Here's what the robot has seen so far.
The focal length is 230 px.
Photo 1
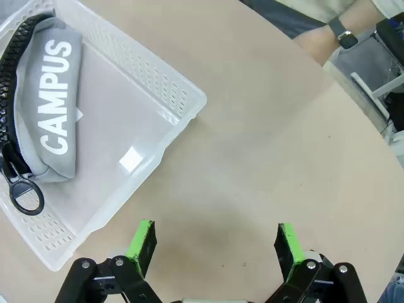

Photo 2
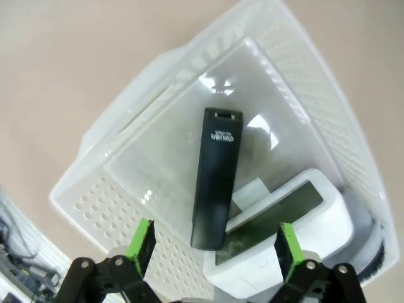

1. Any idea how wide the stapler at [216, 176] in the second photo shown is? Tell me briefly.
Around 2.9 centimetres, I'd say.
